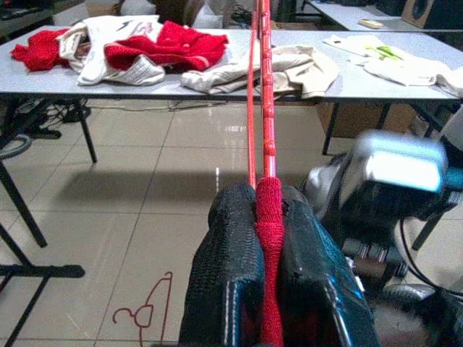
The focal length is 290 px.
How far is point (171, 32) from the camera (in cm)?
87.4
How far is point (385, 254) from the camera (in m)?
0.177
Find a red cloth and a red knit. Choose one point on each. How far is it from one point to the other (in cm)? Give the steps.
Red cloth: pixel (181, 47), depth: about 80.6 cm
Red knit: pixel (269, 210), depth: about 7.1 cm
Offset in the image plane: about 39.0 cm
Depth offset = 80.6 - 7.1 = 73.5 cm
Total distance = sqrt(offset in the image plane^2 + depth offset^2) = sqrt(39.0^2 + 73.5^2) = 83.2 cm
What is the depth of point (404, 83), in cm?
79.0
